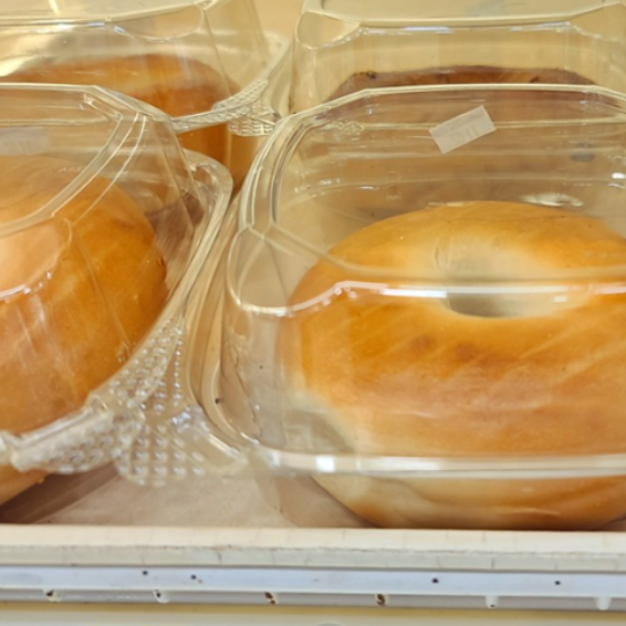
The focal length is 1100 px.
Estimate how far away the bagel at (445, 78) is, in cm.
44.2
